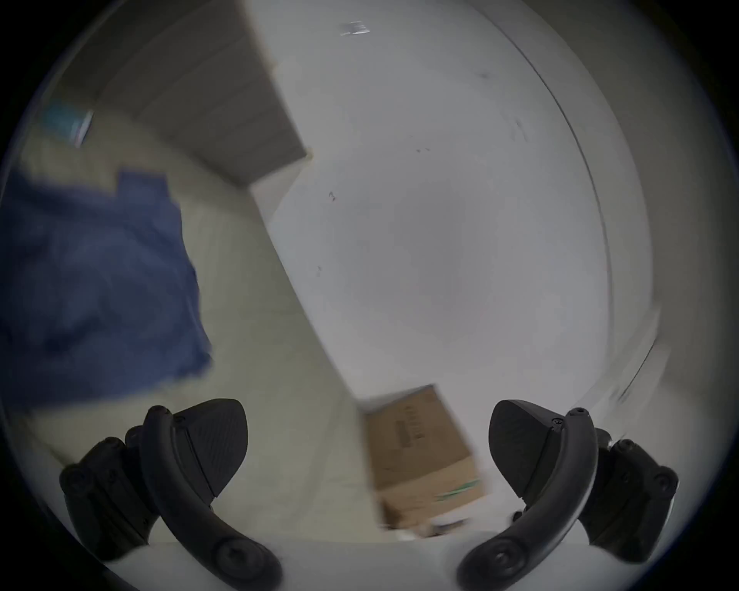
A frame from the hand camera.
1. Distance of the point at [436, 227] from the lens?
About 111.5 cm
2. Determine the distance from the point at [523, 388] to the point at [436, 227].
About 132.8 cm
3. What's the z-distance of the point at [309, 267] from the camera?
About 111.5 cm
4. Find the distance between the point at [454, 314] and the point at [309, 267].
About 84.6 cm
